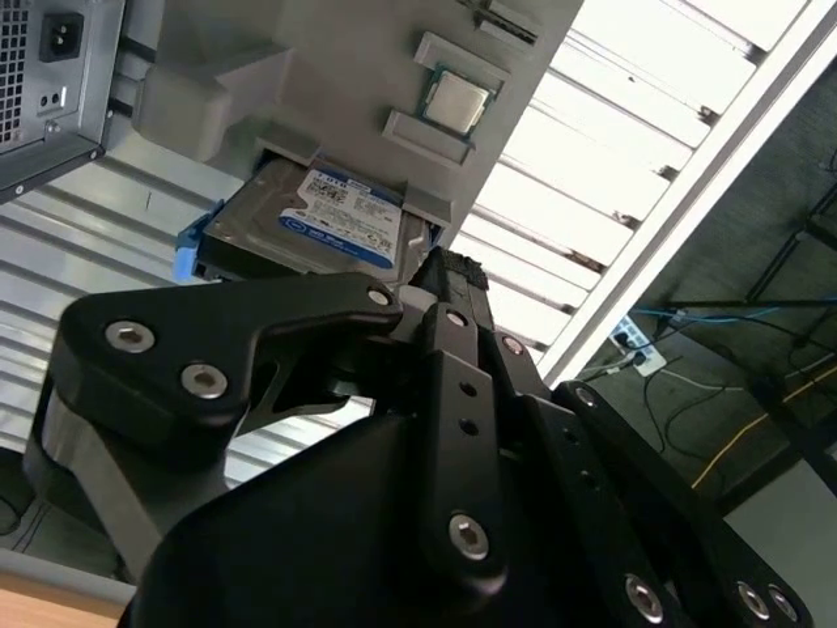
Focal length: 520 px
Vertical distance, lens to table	0.350m
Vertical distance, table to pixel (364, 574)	0.315m
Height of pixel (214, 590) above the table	0.322m
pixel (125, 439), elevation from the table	0.301m
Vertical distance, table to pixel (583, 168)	0.000m
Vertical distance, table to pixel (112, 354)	0.296m
